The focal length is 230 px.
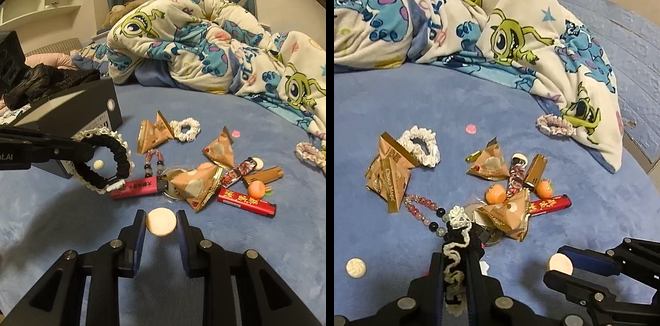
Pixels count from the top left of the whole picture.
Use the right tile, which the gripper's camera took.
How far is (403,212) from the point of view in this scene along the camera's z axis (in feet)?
0.72

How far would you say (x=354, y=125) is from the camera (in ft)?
0.96

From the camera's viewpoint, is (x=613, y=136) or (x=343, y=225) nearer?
(x=343, y=225)

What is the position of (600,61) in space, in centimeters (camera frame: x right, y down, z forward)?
(32.7, -32.0, 60.6)

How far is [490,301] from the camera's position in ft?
0.25

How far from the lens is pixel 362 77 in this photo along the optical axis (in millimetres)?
410

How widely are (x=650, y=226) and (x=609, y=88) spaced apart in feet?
1.13

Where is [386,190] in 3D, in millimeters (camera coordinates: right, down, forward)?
(-112, 26, 213)

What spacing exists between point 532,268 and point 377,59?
1.652ft

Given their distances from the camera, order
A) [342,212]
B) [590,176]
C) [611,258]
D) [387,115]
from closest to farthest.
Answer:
[611,258], [342,212], [387,115], [590,176]

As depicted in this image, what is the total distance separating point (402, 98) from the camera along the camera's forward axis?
380 millimetres

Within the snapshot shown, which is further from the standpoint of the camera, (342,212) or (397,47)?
(397,47)

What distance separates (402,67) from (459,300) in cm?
53.3

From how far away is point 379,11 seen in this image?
1.233 feet

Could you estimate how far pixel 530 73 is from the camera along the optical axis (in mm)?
549

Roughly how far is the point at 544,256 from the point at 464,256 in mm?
158

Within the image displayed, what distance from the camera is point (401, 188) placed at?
0.23 metres

